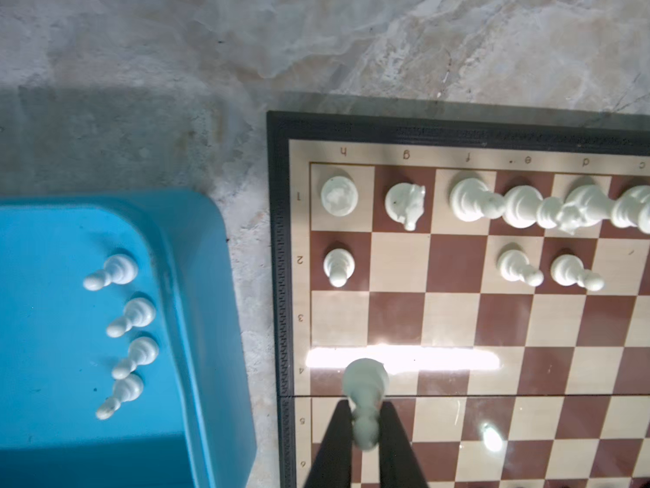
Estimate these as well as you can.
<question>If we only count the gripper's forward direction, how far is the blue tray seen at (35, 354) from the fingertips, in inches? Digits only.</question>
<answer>3</answer>
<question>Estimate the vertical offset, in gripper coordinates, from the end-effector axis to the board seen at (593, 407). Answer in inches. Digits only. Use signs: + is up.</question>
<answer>-3</answer>
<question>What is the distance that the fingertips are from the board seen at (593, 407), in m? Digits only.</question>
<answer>0.18</answer>
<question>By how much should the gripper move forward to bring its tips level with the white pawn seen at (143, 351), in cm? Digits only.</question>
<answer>7</answer>
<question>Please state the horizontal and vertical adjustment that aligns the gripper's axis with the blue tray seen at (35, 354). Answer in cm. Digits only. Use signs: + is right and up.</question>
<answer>[-19, -4]</answer>
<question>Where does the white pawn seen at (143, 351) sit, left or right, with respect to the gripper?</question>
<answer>left</answer>
